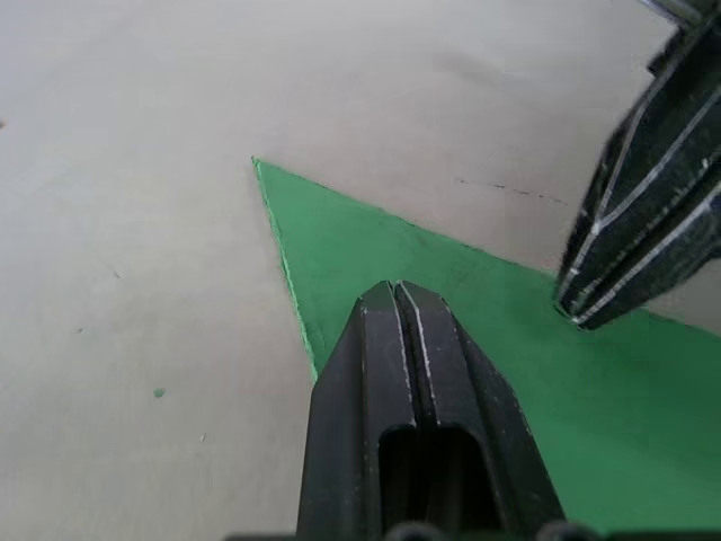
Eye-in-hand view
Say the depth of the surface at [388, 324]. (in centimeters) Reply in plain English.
The estimated depth of the surface at [388, 324] from the camera is 7.1 cm.
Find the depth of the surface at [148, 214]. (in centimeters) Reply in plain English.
Along the camera's viewing axis, the surface at [148, 214] is 13.4 cm out.
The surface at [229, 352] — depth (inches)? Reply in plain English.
The distance from the camera to the surface at [229, 352] is 4.3 in.
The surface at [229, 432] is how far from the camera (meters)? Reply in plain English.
Seen from the camera, the surface at [229, 432] lies at a depth of 0.100 m.
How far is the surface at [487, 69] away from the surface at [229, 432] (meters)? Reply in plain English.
The real-world distance between the surface at [487, 69] and the surface at [229, 432] is approximately 0.168 m.
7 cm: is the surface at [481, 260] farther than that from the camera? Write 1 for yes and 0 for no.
1
